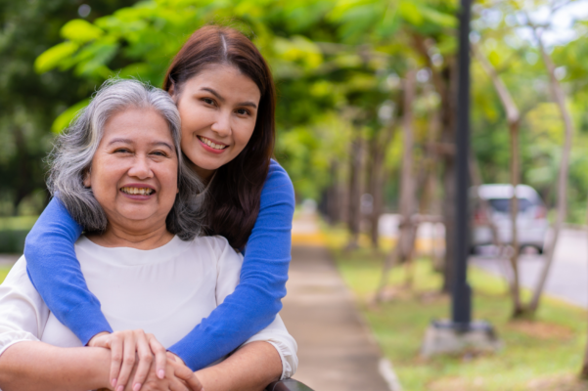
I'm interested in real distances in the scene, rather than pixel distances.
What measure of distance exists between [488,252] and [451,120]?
32.6 ft

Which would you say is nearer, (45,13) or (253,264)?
(253,264)

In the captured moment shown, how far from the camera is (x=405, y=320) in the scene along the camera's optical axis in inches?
331

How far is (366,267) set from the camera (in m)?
14.6

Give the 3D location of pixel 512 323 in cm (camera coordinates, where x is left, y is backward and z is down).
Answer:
(-241, -777, 141)

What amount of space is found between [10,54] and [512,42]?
26.2ft

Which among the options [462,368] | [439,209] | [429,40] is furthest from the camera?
[439,209]

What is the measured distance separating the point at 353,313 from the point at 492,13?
450 centimetres

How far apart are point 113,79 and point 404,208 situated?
962 cm

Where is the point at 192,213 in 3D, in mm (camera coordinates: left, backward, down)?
(331, -2274, 59)

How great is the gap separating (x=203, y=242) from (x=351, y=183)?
21089mm

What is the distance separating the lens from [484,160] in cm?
3641

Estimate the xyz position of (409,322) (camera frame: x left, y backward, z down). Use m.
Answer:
(-1.36, -8.28, 1.49)

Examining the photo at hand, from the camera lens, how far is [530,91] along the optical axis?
2692 centimetres

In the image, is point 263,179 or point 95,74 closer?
point 263,179

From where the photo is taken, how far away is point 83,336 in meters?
1.85

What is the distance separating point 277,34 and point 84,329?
703 cm

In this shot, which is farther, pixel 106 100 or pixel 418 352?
pixel 418 352

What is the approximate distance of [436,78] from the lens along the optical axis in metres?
9.17

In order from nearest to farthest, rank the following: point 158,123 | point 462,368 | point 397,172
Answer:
point 158,123 → point 462,368 → point 397,172

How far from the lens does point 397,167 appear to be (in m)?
32.2

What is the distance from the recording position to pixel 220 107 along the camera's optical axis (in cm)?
218

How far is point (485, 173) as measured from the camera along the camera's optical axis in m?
38.2
